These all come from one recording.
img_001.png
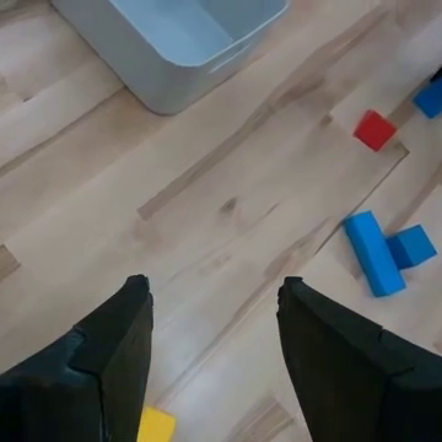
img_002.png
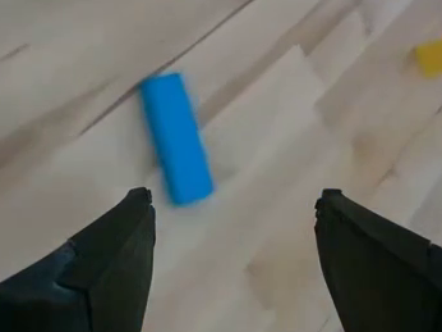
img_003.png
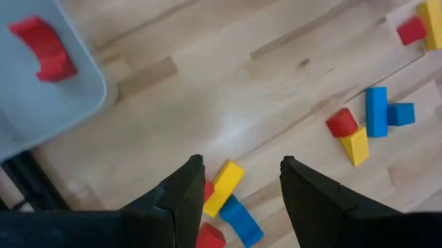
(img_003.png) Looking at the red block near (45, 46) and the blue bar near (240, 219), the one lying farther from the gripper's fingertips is the red block.
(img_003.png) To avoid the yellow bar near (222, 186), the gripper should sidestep right.
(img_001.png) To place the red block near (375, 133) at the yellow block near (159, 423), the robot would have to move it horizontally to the left in the image.
